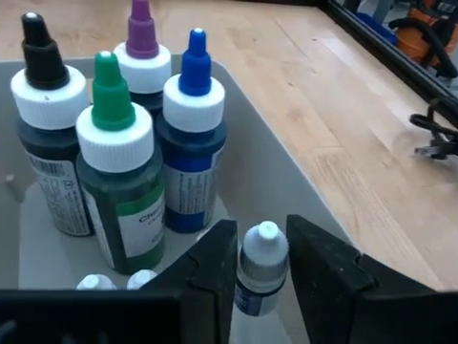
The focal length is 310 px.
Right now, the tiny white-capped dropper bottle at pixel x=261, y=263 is 2 cm from the gripper tips.
